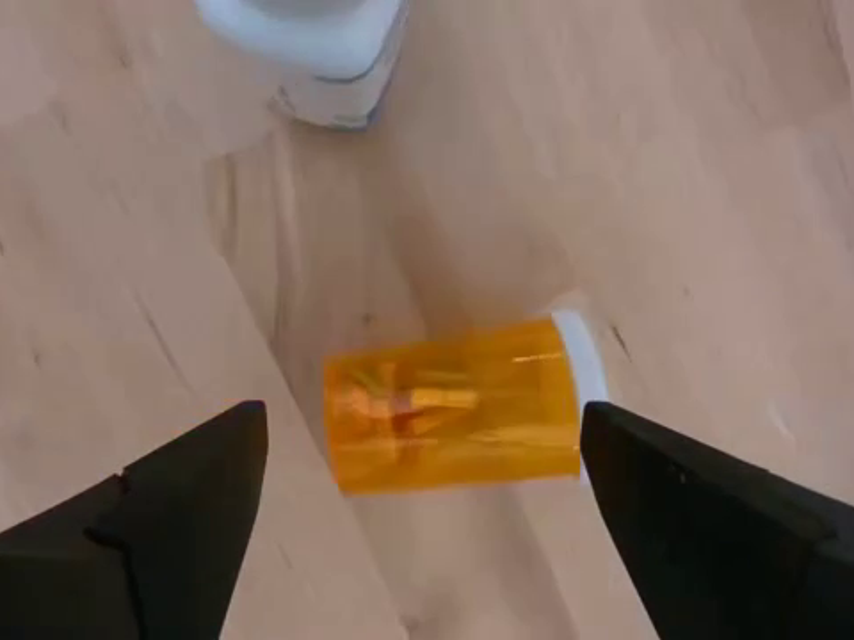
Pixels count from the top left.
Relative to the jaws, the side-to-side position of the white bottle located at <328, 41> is 2 centimeters left.
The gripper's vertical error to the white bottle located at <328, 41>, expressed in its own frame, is 7 centimeters up.
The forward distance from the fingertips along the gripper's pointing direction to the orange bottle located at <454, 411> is 4 centimeters.
